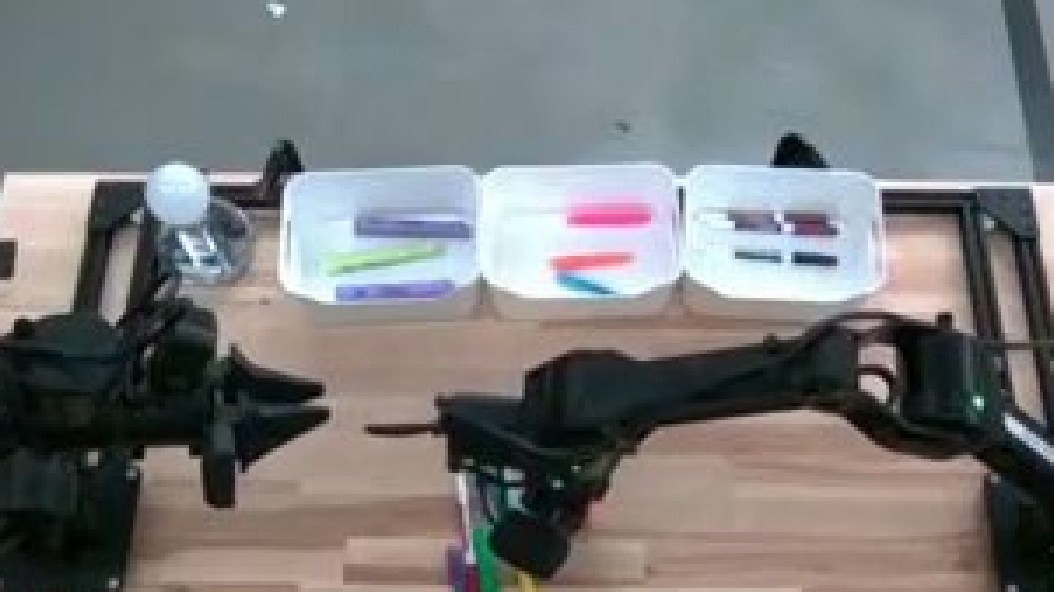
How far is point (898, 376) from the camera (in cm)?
76.5
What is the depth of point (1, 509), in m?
0.89
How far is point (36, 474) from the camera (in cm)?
91.0
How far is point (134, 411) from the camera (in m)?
0.80
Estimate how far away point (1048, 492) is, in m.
0.87
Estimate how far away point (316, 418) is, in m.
0.86
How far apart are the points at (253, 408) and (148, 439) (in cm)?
7.9
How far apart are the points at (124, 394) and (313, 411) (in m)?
0.14
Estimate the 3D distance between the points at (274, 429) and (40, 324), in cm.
18.5
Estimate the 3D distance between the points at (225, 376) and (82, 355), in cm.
14.7
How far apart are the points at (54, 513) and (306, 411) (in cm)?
24.3
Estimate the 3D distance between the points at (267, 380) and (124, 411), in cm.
11.4
